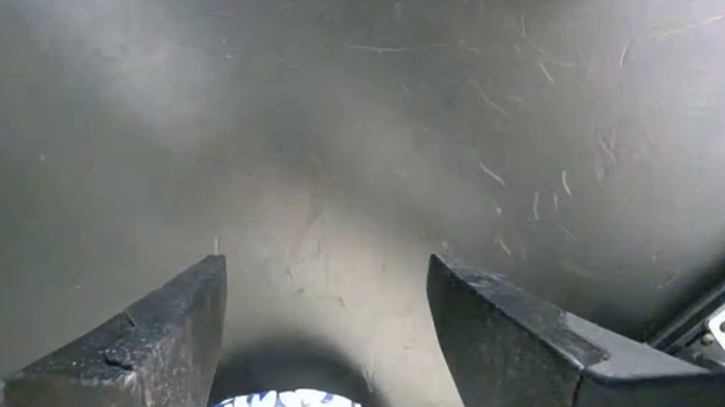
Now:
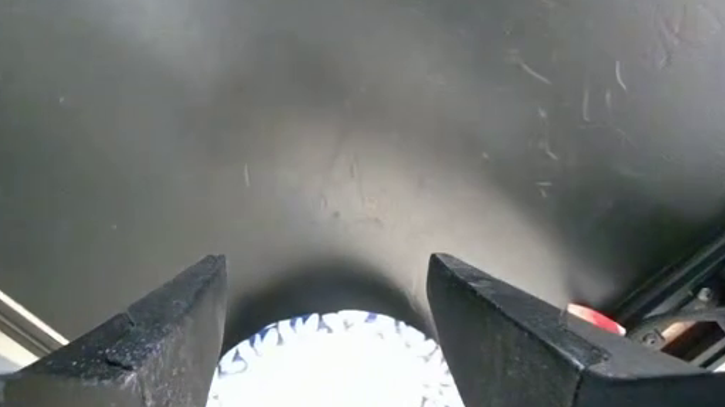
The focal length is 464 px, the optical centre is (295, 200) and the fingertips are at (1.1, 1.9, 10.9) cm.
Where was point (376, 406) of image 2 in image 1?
out of view
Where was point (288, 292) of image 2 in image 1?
[247, 368]
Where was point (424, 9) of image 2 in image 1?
[399, 103]
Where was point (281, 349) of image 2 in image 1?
out of view
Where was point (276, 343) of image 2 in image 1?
out of view
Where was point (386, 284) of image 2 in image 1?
[345, 363]
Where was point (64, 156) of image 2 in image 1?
[34, 212]
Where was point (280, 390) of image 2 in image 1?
out of view
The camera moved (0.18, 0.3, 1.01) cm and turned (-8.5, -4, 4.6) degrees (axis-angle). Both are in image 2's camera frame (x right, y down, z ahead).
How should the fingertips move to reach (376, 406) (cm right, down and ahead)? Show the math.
In image 1: out of view, so can't triangulate
Depth ≈ 30.9 cm
Right of the camera = (x − centre x) × depth / focal length = (376 − 295) × 30.9 / 464 = 5.4 cm
Down from the camera = (y − centre y) × depth / focal length = (406 − 200) × 30.9 / 464 = 13.7 cm
From the fingertips = (right, down, depth) − fingertips = (5.4, 13.7, 30.9) − (1.1, 1.9, 10.9) = (4.3, 11.8, 20.0) cm
Between the fingers? no
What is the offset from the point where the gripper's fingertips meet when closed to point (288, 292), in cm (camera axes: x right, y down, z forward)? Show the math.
In image 1: (247, 368)
Lens distortion: small
Without the rotation = (247, 368) rotated by (8.5, 4, -4.6) degrees = (291, 295)
Shift in x = 291 − 288 = 3 px, too small to triangulate
Depth ≈ 31.8 cm
Right of the camera = (x − centre x) × depth / focal length = (288 − 295) × 31.8 / 464 = -0.5 cm
Down from the camera = (y − centre y) × depth / focal length = (292 − 200) × 31.8 / 464 = 6.3 cm
From the fingertips = (right, down, depth) − fingertips = (-0.5, 6.3, 31.8) − (1.1, 1.9, 10.9) = (-1.6, 4.4, 20.9) cm
Between the fingers? no
